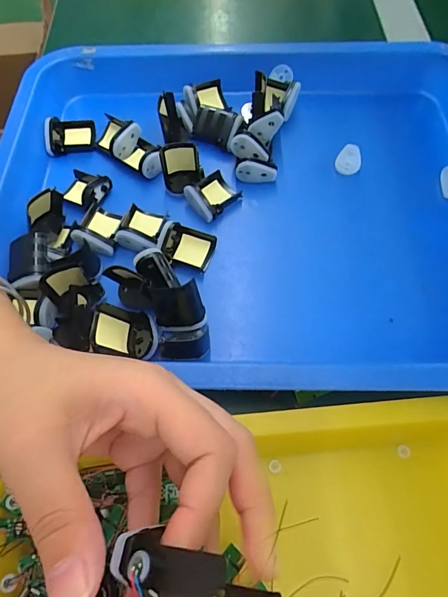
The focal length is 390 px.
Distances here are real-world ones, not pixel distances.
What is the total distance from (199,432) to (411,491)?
0.191 meters

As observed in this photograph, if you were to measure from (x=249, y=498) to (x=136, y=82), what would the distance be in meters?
0.408

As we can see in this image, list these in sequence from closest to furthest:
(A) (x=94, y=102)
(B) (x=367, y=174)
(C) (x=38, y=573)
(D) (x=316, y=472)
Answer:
(C) (x=38, y=573), (D) (x=316, y=472), (B) (x=367, y=174), (A) (x=94, y=102)

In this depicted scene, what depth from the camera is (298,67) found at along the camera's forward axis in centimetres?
39.2

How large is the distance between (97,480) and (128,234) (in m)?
0.178

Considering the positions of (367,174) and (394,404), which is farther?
(367,174)

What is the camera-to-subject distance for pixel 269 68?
39.2cm

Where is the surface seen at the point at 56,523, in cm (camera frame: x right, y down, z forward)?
(-4.9, 6.6, 11.4)

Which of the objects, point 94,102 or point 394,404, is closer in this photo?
point 394,404

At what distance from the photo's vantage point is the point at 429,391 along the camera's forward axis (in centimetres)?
24.1

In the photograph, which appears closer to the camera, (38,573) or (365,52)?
(38,573)

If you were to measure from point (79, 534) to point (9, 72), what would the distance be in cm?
121.2

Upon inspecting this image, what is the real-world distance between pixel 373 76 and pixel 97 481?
0.436m

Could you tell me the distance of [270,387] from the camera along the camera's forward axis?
24.0 centimetres

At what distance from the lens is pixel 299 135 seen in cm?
37.4

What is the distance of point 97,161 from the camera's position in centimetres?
37.1

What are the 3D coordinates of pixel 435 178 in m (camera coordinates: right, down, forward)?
(0.190, -0.108, 0.352)

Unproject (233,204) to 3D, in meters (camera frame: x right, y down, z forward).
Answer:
(0.009, -0.083, 0.348)

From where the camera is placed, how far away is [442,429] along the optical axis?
246 millimetres

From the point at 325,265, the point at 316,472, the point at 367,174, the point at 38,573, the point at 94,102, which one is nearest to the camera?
the point at 38,573

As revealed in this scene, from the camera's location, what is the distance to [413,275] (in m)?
0.317

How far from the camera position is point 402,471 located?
0.255 metres

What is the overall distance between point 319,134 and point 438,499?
0.314 meters
